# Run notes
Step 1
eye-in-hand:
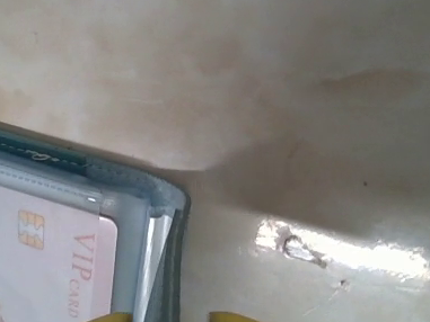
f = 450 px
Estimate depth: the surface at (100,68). approx. 11.8 cm
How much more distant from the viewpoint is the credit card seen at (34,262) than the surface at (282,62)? approx. 2.1 cm
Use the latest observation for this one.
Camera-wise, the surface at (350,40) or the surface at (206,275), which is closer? the surface at (350,40)
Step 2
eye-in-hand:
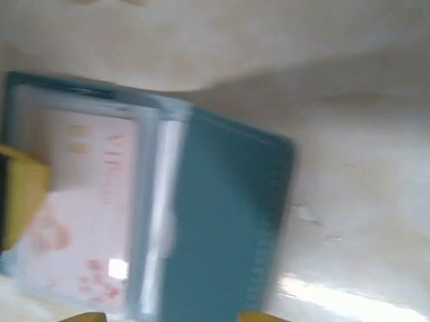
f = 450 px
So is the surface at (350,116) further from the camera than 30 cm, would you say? no
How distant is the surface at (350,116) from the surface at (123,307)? approx. 12.7 cm
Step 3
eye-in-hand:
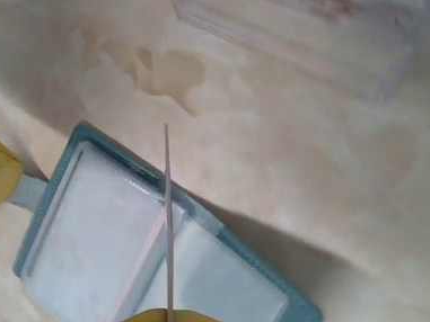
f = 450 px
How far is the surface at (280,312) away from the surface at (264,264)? approx. 2.1 cm
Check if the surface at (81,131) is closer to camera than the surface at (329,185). no
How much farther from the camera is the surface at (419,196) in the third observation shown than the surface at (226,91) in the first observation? 7.4 cm
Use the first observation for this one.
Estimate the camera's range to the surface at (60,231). approx. 12.2 cm
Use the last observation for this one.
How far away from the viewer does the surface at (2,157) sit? approx. 18.7 cm
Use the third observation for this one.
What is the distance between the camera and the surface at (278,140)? approx. 20.4 cm
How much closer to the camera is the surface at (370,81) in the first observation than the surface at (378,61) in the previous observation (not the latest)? 5.7 cm
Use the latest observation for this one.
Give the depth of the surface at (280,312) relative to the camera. approx. 19.4 cm
